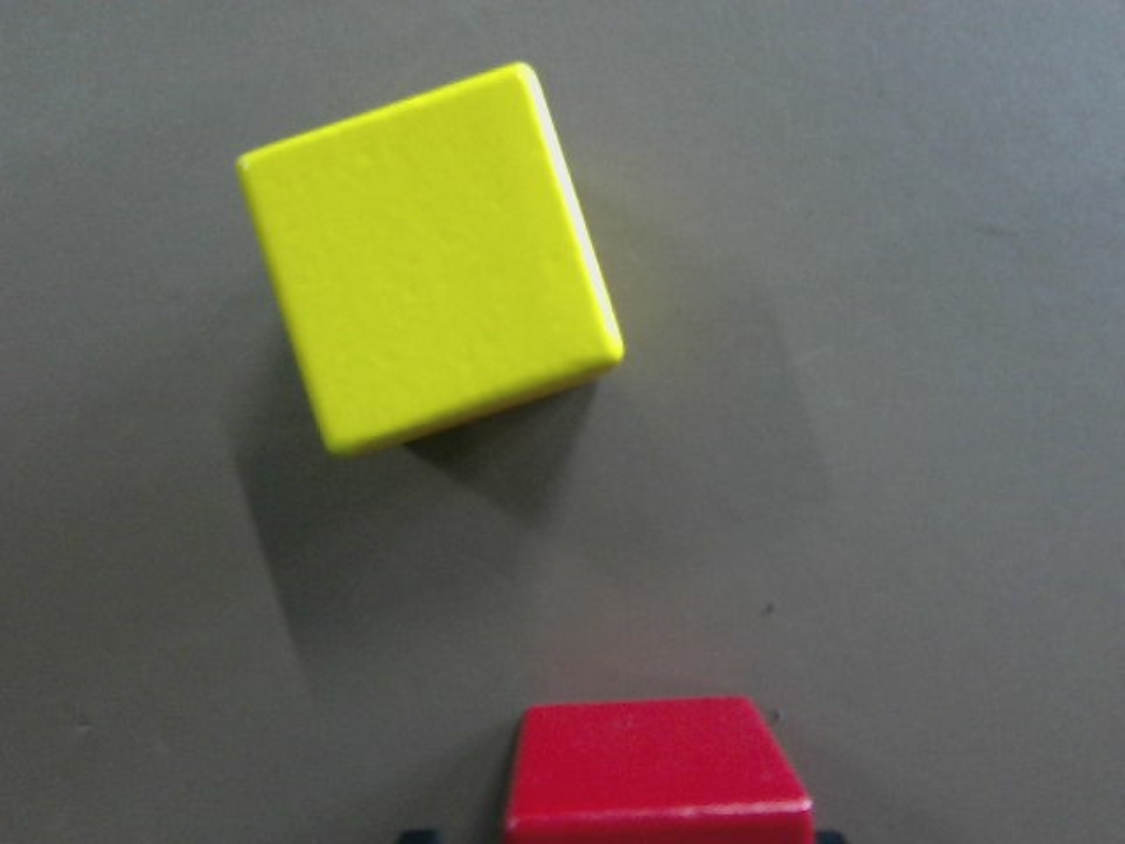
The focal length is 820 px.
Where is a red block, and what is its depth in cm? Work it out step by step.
Pixel: (642, 772)
Endpoints: (514, 771), (793, 771)
Apparent size = 793 − 514 = 279 px
Real size ≈ 4.8 cm
Distance = focal length × real size ÷ apparent size = 820 × 4.8 ÷ 279 = 14.1 cm
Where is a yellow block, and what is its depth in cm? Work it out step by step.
Pixel: (428, 247)
Endpoints: (381, 108), (480, 414)
Apparent size = √((480 − 381)² + (414 − 108)²) = 322 px
Real size ≈ 5.0 cm
Distance = focal length × real size ÷ apparent size = 820 × 5.0 ÷ 322 = 12.7 cm
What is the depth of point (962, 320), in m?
0.177
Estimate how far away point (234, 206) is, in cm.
17.7
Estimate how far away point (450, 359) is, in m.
0.128
